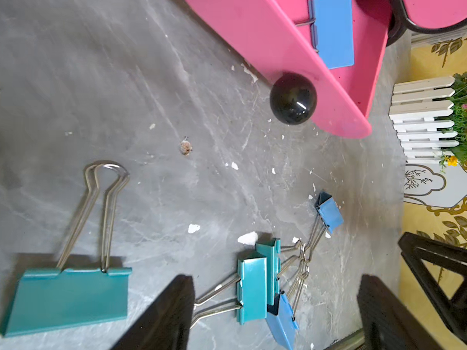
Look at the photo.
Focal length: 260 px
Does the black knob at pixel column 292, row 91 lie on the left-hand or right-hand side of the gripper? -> right
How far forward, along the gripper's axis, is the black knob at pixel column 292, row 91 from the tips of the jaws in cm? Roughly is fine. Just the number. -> 9
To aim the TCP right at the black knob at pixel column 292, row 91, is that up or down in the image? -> up
